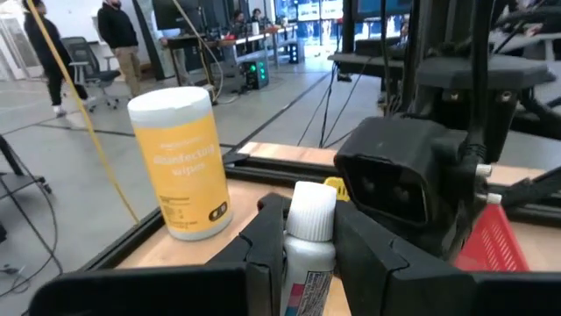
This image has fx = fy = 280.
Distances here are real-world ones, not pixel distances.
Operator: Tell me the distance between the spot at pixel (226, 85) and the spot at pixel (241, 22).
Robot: 3.7 feet
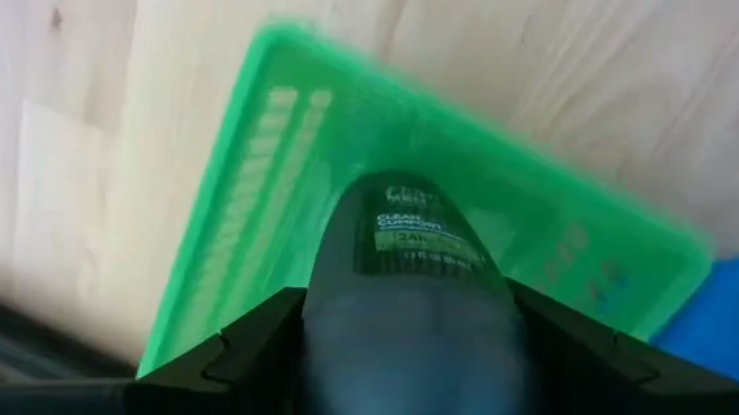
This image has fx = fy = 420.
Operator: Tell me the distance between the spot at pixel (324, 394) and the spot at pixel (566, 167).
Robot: 0.4 feet
